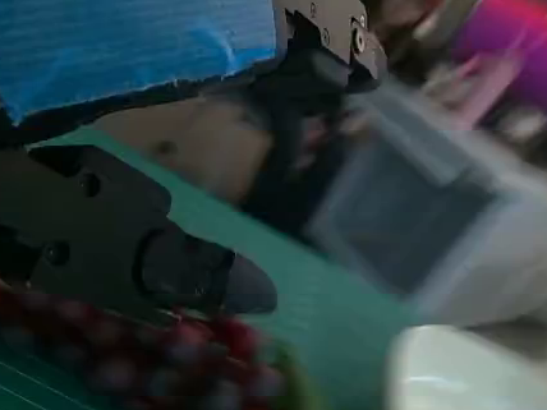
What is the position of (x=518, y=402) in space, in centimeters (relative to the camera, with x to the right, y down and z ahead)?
(17.5, 14.1, 36.0)

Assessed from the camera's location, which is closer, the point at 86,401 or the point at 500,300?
the point at 86,401

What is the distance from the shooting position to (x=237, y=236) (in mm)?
416

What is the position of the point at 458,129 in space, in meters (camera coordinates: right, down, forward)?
(0.596, -0.244, 1.589)

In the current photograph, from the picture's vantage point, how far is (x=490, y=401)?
35.7 cm

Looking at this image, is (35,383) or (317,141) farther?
(317,141)

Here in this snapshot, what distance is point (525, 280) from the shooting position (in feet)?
7.224

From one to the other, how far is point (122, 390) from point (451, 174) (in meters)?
1.391

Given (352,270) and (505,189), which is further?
(352,270)

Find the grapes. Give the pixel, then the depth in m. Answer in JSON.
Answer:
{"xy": [184, 371], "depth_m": 0.222}

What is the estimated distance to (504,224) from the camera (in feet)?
5.463

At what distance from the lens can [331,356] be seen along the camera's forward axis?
358mm

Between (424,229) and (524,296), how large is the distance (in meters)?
0.912

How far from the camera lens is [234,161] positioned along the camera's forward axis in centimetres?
182.1

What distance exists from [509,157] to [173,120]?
1.183 metres

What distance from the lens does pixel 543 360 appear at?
7.871 ft

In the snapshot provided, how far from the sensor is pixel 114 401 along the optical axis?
0.238 metres

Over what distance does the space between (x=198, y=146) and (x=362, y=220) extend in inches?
27.78

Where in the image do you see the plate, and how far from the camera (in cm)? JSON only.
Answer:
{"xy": [492, 400], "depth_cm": 35.7}
